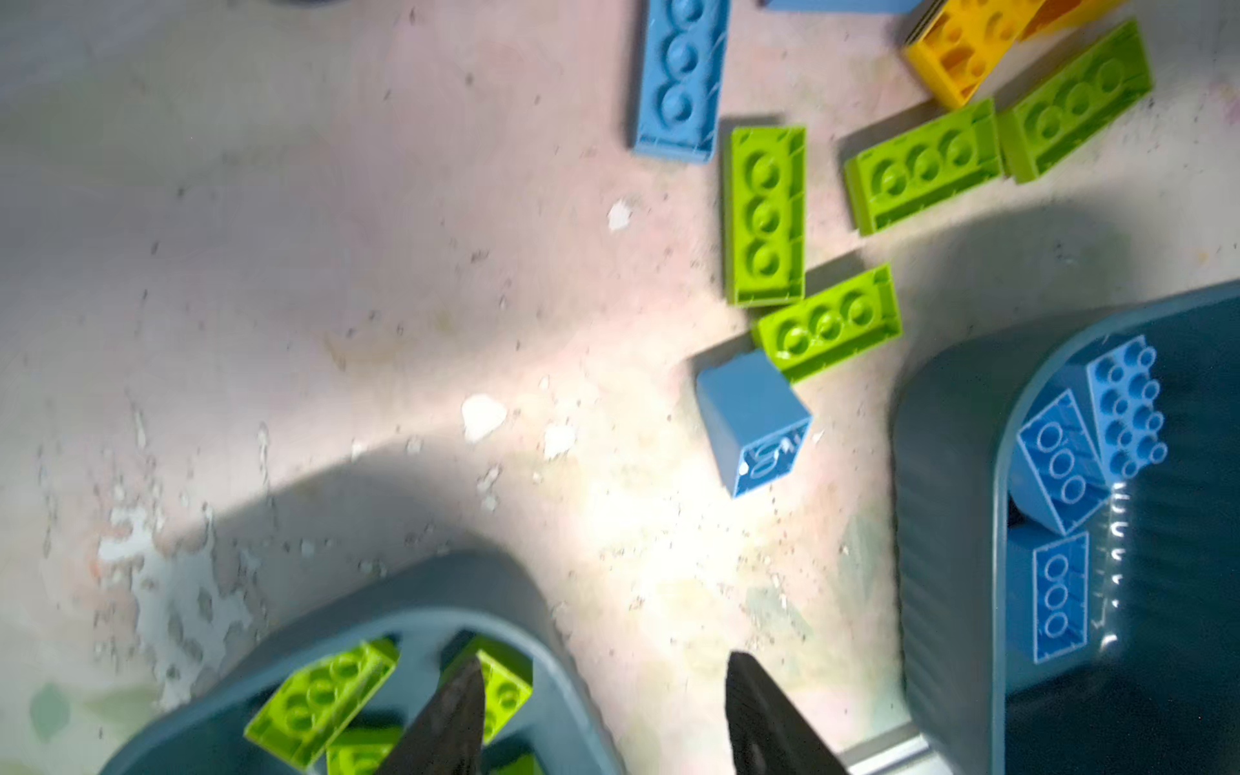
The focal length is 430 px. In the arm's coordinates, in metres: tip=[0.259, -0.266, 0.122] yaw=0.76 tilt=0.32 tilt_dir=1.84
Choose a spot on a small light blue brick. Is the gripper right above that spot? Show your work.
Small light blue brick: at (1048, 560)
Spot straight below the gripper: (564, 487)
Offset right in the image ≈ 0.243 m
Offset up in the image ≈ -0.038 m
Image right, in the arm's axes = (cos(yaw), sin(yaw)) = (cos(0.76), sin(0.76)) = (0.725, 0.689)
Image up, in the arm's axes = (-sin(yaw), cos(yaw)) = (-0.689, 0.725)
Move = offset right · image right + offset up · image up = 0.243 · (0.725, 0.689) + (-0.038) · (-0.689, 0.725) = (0.202, 0.140) m
Target = tip + move = (0.259, -0.266) + (0.202, 0.140) = (0.461, -0.126) m
Distance to move = √(0.202² + 0.140²) = 0.246 m
Lined up (within 0.02 m)? 0.246 ≥ 0.02, so no
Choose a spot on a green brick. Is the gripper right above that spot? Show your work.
Green brick: at (1104, 82)
Spot straight below the gripper: (564, 487)
Offset right in the image ≈ 0.229 m
Offset up in the image ≈ 0.165 m
Image right, in the arm's axes = (cos(yaw), sin(yaw)) = (cos(0.76), sin(0.76)) = (0.725, 0.689)
Image up, in the arm's axes = (-sin(yaw), cos(yaw)) = (-0.689, 0.725)
Move = offset right · image right + offset up · image up = 0.229 · (0.725, 0.689) + 0.165 · (-0.689, 0.725) = (0.052, 0.277) m
Target = tip + move = (0.259, -0.266) + (0.052, 0.277) = (0.311, 0.011) m
Distance to move = √(0.052² + 0.277²) = 0.282 m
Lined up (within 0.02 m)? 0.282 ≥ 0.02, so no
